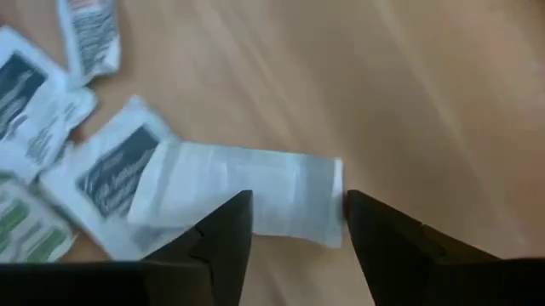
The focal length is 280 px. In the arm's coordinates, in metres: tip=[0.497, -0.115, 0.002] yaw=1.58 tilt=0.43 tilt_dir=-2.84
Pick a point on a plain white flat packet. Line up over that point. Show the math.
Plain white flat packet: at (274, 185)
Where the gripper would land: (305, 199)
Gap right in the image ~ -0.012 m
Gap up in the image ~ 0.005 m
Image right, in the arm's axes = (cos(yaw), sin(yaw)) = (cos(1.58), sin(1.58)) = (-0.009, 1.000)
Image up, in the arm's axes = (-sin(yaw), cos(yaw)) = (-1.000, -0.009)
Move = gap right * image right + gap up * image up = -0.012 * (-0.009, 1.000) + 0.005 * (-1.000, -0.009) = (-0.005, -0.012) m
New position = tip + move = (0.497, -0.115) + (-0.005, -0.012) = (0.492, -0.127) m
Distance to move = sqrt((-0.005)**2 + (-0.012)**2) = 0.013 m
Lined up already (within 0.02 m)? 0.013 < 0.02, so yes
